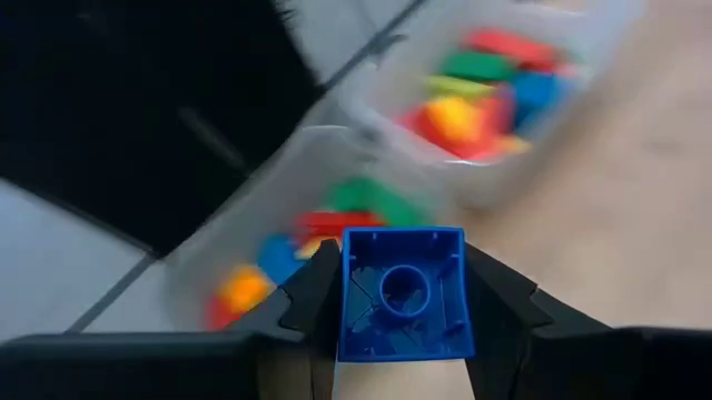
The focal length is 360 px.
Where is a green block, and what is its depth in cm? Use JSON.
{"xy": [471, 66], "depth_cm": 33.8}
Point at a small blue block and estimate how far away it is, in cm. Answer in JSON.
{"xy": [278, 262], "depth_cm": 30.7}
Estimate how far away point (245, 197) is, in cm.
28.2
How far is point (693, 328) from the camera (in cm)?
22.0
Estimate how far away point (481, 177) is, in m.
0.24
